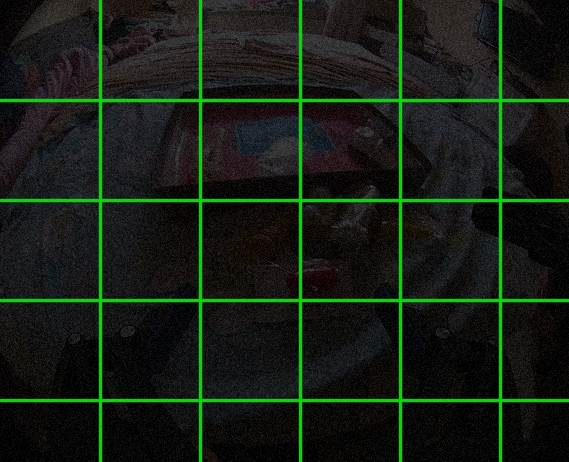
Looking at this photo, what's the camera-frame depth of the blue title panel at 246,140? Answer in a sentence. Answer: Relative to the camera, the blue title panel at 246,140 sits at a depth of 24.9 cm.
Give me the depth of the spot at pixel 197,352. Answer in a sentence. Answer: In camera coordinates, the spot at pixel 197,352 has a depth of 12.1 cm.
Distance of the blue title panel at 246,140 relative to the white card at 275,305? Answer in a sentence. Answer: In the real scene, the white card at 275,305 and the blue title panel at 246,140 are separated by 19.6 cm, point to point.
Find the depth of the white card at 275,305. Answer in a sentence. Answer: In this image, the depth of the white card at 275,305 is roughly 13.8 cm.
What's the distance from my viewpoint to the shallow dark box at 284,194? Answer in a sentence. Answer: The range from the camera to the shallow dark box at 284,194 is 18.6 cm.
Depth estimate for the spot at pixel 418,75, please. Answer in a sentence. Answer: The range from the camera to the spot at pixel 418,75 is 126.5 cm.
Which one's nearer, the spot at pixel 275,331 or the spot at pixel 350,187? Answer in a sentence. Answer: The spot at pixel 275,331 and the spot at pixel 350,187 differ in depth, and the closer of them is the spot at pixel 275,331.
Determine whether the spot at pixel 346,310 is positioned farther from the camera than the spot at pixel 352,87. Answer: no
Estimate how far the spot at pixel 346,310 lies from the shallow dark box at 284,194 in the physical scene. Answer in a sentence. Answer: The estimated distance from the spot at pixel 346,310 to the shallow dark box at 284,194 is 10.7 cm.
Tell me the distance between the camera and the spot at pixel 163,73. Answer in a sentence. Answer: The image puts the spot at pixel 163,73 at a depth of 45.3 cm.
